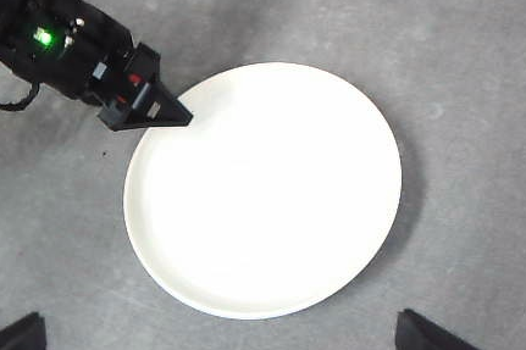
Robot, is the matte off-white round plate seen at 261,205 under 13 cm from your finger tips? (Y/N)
N
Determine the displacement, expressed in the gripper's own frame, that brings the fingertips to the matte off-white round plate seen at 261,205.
right by 3.1 cm, down by 8.6 cm, forward by 28.5 cm
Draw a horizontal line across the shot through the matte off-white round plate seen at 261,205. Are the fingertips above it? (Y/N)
N
